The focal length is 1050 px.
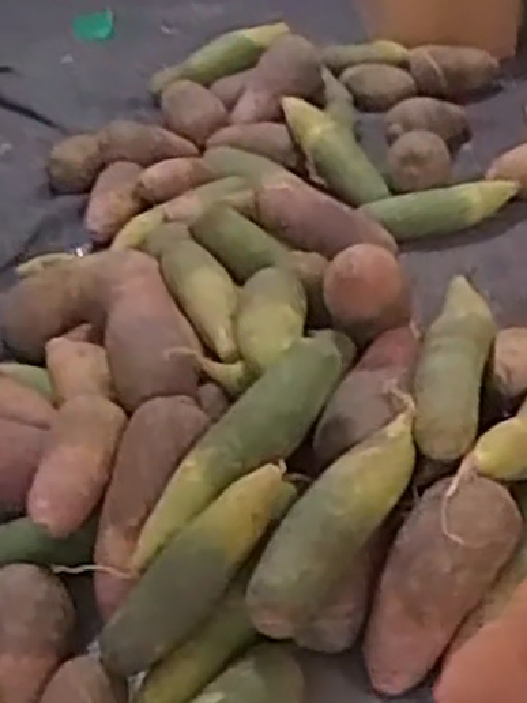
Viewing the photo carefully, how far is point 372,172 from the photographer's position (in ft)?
4.420

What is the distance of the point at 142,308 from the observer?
0.918 metres

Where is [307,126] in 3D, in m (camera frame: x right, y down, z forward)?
(0.056, -0.289, 1.389)

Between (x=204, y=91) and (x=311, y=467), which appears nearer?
(x=311, y=467)

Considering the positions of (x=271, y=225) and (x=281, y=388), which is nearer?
(x=281, y=388)

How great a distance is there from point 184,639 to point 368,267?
1.150 ft

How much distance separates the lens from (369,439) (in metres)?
0.813

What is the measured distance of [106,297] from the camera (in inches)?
36.99

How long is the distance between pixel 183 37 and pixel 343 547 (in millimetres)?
1418

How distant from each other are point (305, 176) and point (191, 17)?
708mm

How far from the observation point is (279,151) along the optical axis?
142.5 cm

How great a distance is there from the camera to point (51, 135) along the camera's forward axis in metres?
1.583

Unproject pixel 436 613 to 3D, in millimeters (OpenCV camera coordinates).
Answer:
(122, 185, 732)

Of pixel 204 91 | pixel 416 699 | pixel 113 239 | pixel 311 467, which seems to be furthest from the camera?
pixel 204 91

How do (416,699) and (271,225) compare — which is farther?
(271,225)

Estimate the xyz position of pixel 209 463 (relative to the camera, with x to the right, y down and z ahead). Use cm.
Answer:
(-4.0, 8.3, 77.5)

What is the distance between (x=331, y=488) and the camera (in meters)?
0.749

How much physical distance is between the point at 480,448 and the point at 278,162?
719 millimetres

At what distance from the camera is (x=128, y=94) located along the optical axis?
162.2cm

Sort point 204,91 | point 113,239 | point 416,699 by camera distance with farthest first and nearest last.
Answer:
point 204,91 → point 113,239 → point 416,699

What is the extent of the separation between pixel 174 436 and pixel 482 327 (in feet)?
0.893

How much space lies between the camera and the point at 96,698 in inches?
27.72

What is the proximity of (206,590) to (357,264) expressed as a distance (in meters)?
0.320
